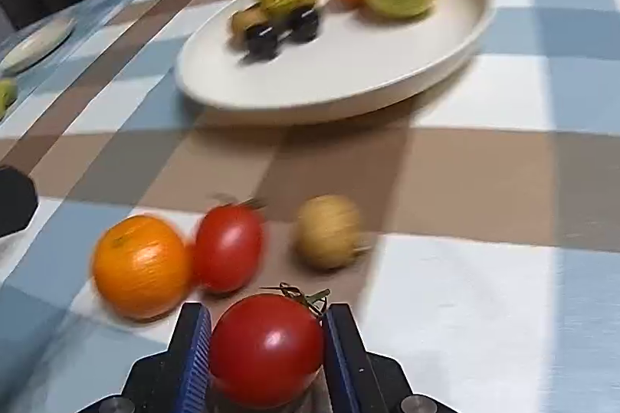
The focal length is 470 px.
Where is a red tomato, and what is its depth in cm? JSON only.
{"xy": [265, 347], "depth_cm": 11.3}
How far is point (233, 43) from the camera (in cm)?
31.9
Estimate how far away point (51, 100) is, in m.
0.41
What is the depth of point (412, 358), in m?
0.14
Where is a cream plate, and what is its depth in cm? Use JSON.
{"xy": [363, 63], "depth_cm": 25.6}
